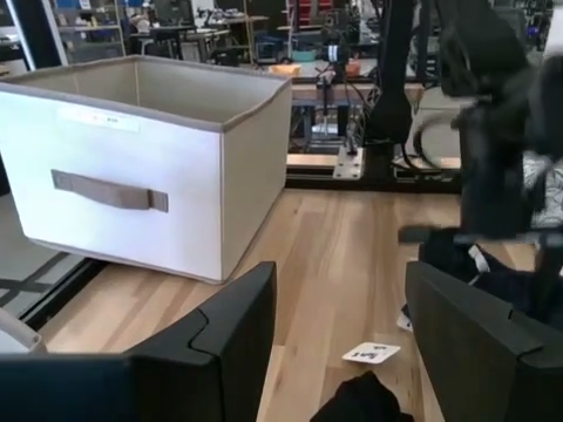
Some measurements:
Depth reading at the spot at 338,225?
0.588 m
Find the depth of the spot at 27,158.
0.465 m
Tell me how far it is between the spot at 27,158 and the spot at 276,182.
0.331 m
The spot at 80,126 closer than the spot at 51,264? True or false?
True
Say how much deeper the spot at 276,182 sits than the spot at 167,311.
0.183 m
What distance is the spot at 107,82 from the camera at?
0.606 m
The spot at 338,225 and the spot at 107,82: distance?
0.419 m
